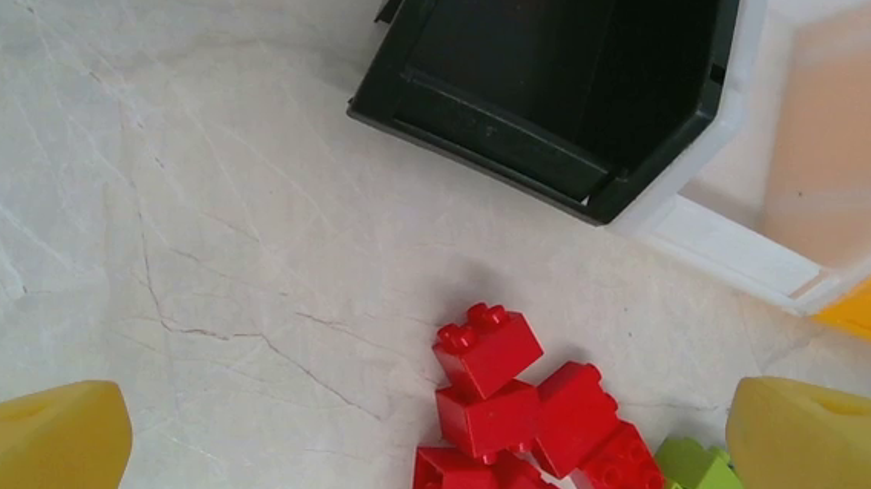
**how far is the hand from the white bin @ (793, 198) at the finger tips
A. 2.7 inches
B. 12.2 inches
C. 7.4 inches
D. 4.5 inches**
B

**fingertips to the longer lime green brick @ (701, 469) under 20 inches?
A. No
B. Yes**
B

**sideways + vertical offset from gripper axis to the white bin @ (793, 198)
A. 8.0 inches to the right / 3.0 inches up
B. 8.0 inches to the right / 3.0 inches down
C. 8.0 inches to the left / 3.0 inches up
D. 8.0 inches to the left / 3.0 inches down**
B

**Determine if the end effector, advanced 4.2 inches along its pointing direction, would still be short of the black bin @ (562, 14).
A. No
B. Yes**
B

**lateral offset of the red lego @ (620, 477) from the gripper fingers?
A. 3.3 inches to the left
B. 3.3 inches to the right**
B

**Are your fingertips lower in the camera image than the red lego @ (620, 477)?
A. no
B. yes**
A

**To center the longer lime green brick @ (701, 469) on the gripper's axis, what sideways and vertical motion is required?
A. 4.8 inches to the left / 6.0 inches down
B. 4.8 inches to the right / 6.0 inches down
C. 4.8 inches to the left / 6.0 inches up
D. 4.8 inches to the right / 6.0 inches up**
B

